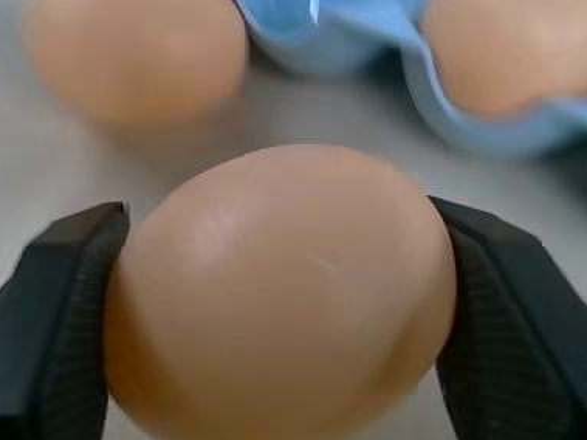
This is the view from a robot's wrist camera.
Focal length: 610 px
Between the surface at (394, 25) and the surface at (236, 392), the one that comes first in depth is the surface at (236, 392).
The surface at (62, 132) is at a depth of 5.6 in.
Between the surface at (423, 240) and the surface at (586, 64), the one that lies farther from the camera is the surface at (586, 64).
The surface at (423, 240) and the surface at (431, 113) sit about 2.8 in from each other.
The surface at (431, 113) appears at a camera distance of 5.7 in.
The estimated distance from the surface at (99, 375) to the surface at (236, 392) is 0.7 in.
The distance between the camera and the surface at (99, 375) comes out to 3.0 in.
